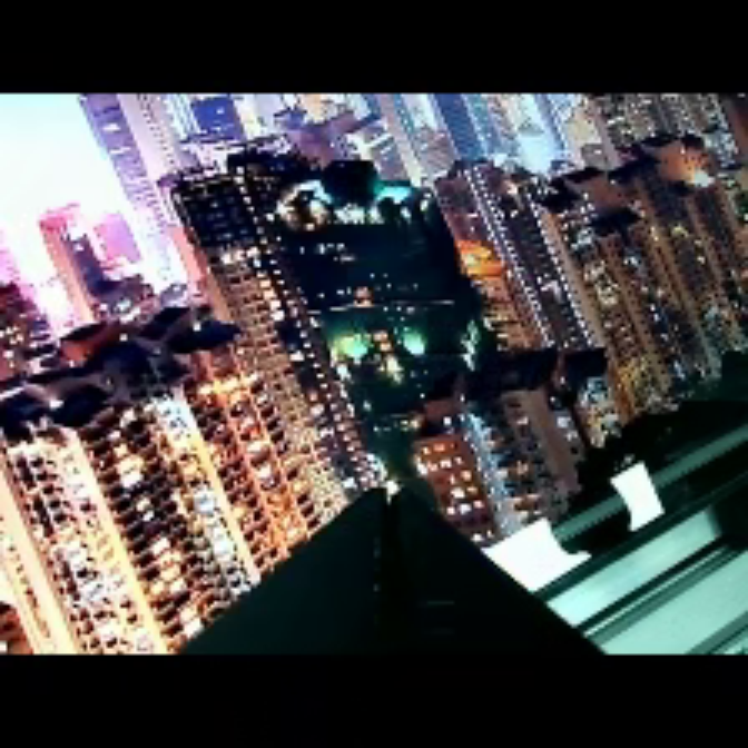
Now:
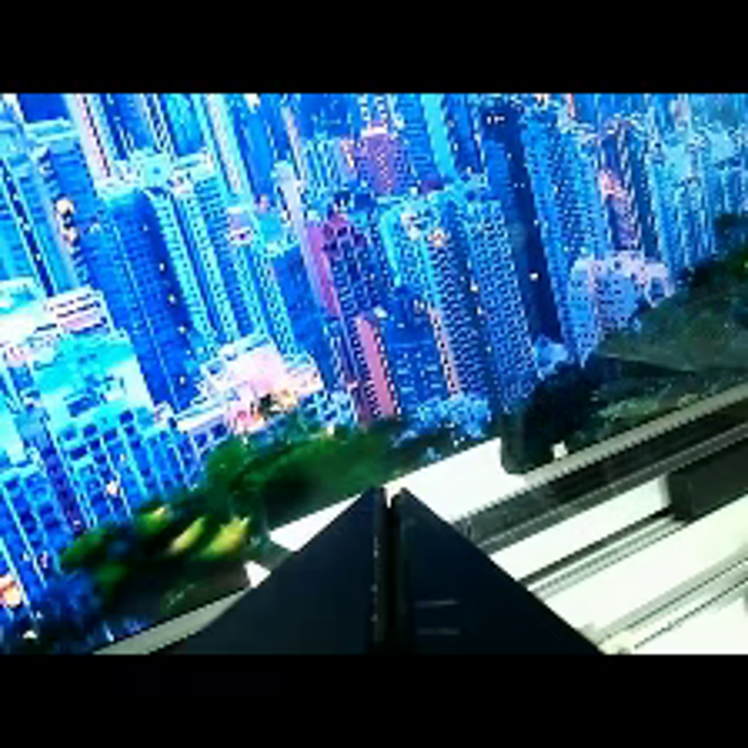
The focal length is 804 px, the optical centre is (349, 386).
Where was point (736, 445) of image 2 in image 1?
out of view
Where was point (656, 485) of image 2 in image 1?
[703, 518]
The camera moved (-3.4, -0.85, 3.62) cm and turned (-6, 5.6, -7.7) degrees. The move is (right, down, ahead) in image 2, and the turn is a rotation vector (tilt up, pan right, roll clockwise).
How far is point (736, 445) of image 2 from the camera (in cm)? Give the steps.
In image 1: out of view, so can't triangulate
Depth by eye ≈ 62.7 cm
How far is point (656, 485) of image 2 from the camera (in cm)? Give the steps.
In image 1: (703, 518)
Lens distortion: small
Corrected for the turn = (703, 518) rotated by (6, -5.6, 7.7) degrees = (595, 468)
Parallax in x = 595 - 656 = -61 px
Pixels from centre = 595 - 349 = 246 px
Depth = (focal length × move right - pixels from centre × move ahead) / parallax = (804 × (-3.4) - 246 × 3.62) / (-61) = (-2733.6 - 890.52) / (-61) = -3624.12 / (-61) = 59.4 cm
